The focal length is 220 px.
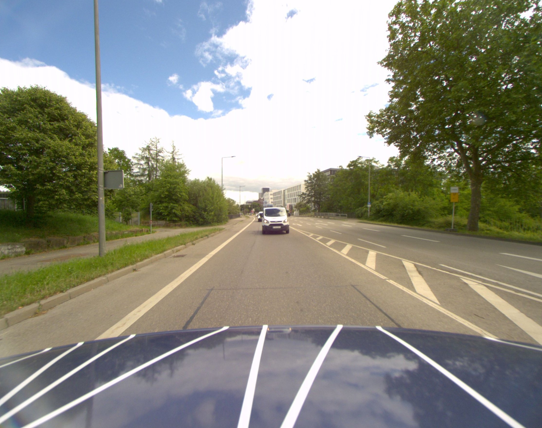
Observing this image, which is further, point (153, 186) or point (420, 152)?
point (153, 186)

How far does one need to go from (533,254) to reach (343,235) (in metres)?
8.37

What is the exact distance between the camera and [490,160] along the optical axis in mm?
15560

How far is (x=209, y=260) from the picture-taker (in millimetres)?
7953

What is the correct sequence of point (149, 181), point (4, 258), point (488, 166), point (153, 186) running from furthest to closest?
point (149, 181) > point (153, 186) > point (488, 166) > point (4, 258)

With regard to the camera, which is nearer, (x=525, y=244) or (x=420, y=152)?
(x=525, y=244)

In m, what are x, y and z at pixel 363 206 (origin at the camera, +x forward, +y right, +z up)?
(41.32, 17.05, 1.34)

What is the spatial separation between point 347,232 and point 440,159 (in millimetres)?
10499

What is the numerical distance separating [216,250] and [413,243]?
983cm

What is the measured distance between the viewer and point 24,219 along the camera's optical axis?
12781 mm

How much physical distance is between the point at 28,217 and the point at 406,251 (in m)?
19.1

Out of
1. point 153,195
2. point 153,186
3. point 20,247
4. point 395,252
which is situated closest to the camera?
point 395,252

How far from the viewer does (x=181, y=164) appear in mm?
33838

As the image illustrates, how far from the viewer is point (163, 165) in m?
31.9

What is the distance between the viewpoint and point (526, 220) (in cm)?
4035

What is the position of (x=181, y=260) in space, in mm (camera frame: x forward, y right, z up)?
(8131, -3361, -1732)

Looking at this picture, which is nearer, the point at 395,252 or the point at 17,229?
the point at 395,252

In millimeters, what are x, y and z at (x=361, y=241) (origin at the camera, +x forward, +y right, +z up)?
(12157, 4930, -1499)

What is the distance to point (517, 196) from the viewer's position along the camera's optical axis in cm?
1538

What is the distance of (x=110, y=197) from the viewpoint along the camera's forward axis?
14.1 metres

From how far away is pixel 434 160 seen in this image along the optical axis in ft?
61.7

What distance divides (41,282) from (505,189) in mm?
24338

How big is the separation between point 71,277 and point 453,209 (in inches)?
1732
